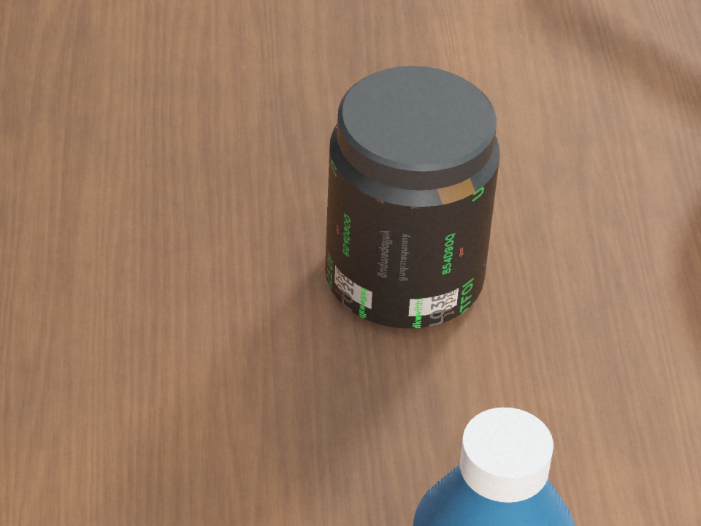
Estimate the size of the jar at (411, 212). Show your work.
Real size ≈ 12.0 cm
Edges: (406, 327), (418, 66)
Apparent size = sqrt((418 - 406)^2 + (327 - 66)^2) = 261 px
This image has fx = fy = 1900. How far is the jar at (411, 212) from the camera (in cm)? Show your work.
Distance = focal length * real size / apparent size = 1900 * 12.0 / 261 = 87.4 cm
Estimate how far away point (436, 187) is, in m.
0.817
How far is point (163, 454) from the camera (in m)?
0.826
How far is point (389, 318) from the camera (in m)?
0.872
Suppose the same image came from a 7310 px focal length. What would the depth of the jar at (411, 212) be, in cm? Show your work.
Distance = focal length * real size / apparent size = 7310 * 12.0 / 261 = 336.1 cm
